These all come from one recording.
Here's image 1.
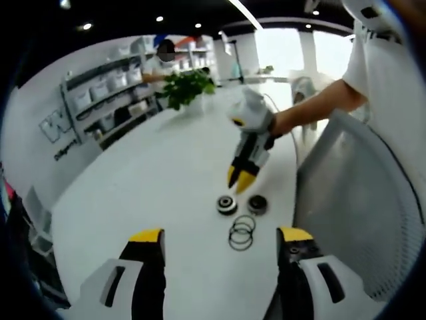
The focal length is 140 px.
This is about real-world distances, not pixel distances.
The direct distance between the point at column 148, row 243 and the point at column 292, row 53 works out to 211.7 inches.
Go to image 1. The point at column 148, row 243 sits 3.1 inches from the camera.
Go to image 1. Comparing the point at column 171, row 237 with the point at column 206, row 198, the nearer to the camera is the point at column 171, row 237.
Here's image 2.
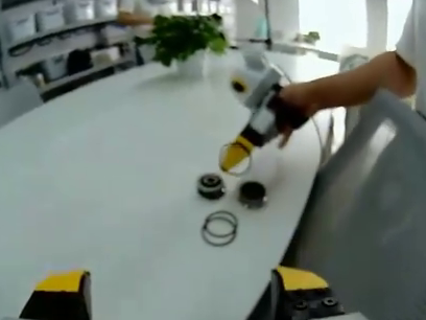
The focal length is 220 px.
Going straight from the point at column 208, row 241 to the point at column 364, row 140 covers 10.9 inches.
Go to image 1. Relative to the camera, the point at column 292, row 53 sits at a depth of 120.9 inches.
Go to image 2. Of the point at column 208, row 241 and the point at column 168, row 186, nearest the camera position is the point at column 208, row 241.
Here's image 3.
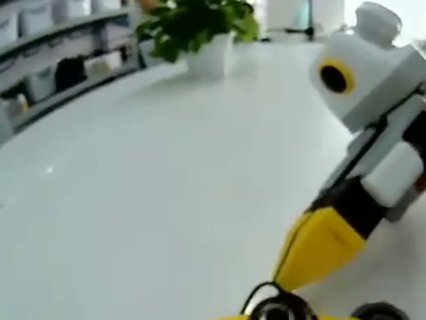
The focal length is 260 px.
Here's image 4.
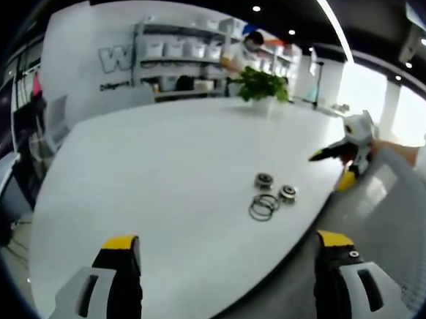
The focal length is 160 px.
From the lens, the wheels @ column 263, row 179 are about 12.3 inches away.
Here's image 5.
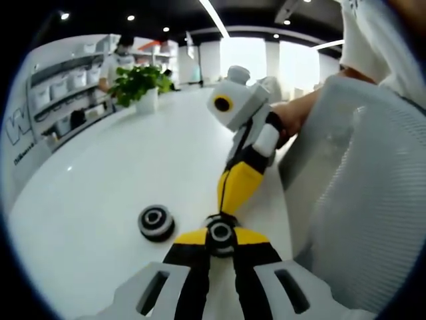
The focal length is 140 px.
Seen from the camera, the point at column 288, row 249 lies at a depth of 4.5 inches.
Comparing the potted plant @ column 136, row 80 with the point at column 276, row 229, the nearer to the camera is the point at column 276, row 229.
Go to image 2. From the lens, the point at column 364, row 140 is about 11.3 inches away.
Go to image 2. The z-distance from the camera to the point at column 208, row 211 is 12.0 inches.
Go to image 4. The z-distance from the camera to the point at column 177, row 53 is 70.6 inches.
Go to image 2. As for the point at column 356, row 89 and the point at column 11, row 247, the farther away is the point at column 356, row 89.
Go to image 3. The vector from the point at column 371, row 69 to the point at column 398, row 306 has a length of 6.1 inches.
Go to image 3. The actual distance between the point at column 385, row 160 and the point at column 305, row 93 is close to 17.4 inches.
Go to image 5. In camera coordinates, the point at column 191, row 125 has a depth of 16.6 inches.
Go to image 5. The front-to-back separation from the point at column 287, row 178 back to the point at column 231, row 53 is 139.2 inches.
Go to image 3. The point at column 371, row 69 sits 5.1 inches from the camera.
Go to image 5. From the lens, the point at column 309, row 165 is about 7.2 inches away.
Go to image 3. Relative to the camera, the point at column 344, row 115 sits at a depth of 6.5 inches.
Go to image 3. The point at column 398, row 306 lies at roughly 4.5 inches from the camera.
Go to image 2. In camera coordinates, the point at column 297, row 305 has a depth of 2.8 inches.
